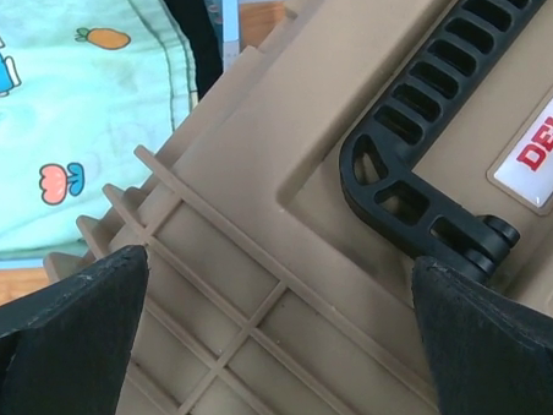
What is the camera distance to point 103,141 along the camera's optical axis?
391mm

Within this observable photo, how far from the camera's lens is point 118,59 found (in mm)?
393

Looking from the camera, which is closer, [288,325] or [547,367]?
[547,367]

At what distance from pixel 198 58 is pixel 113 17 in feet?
0.257

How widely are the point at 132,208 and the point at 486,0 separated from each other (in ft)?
0.479

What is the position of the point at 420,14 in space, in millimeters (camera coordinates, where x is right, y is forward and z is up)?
(50, 164, 67)

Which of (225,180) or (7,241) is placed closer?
(225,180)

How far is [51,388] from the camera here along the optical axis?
0.302 ft

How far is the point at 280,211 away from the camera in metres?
0.159

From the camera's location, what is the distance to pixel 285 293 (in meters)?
0.154

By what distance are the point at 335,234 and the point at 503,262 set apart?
5.7 cm

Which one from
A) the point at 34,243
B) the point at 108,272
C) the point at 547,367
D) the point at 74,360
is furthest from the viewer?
the point at 34,243

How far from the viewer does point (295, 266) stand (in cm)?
15.5

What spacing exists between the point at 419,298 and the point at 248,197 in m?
0.063

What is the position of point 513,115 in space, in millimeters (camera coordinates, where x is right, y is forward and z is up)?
(86, 171, 33)

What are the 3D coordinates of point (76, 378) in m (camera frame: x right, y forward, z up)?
(-0.043, 0.102, -0.037)

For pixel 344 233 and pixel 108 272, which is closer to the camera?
pixel 108 272

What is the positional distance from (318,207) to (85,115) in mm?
300

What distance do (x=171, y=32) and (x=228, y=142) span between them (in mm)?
242

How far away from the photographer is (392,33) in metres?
0.164

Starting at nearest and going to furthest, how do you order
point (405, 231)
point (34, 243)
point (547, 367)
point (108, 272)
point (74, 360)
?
point (547, 367) → point (74, 360) → point (108, 272) → point (405, 231) → point (34, 243)

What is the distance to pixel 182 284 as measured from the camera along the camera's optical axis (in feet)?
0.528

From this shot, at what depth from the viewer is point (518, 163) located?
168 millimetres
